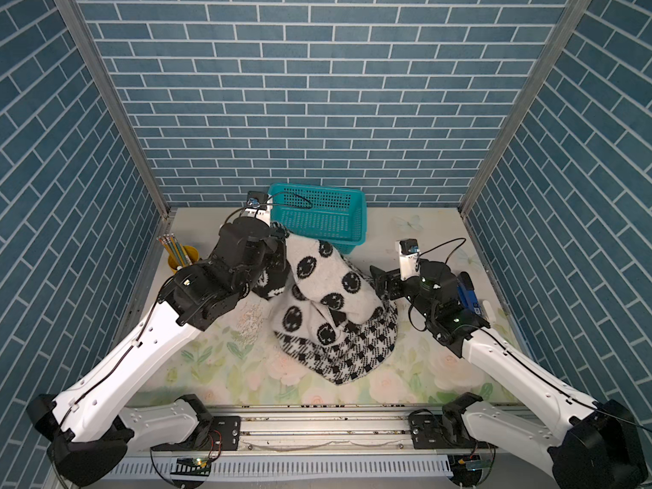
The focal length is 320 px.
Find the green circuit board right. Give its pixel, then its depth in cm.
(472, 465), 71.7 cm
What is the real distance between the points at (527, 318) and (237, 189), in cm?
104.7
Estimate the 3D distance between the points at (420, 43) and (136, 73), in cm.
76.5
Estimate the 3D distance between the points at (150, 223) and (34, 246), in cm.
52.2
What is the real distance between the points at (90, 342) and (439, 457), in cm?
91.5
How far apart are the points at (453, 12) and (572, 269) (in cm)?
69.1
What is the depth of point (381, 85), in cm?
90.5
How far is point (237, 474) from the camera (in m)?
0.706
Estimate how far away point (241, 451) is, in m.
0.735
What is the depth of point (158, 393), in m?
0.802
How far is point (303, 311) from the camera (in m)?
0.854
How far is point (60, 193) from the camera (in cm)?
73.5
